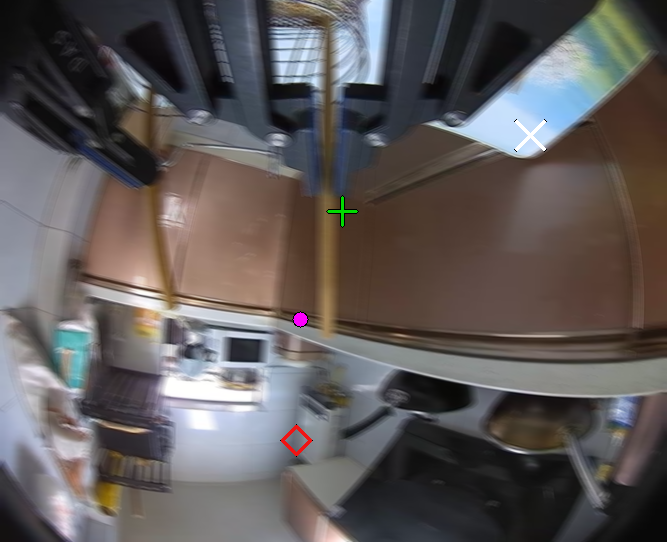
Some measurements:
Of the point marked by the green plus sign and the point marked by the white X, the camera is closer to the point marked by the white X.
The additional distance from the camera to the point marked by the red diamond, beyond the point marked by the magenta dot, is 27 in.
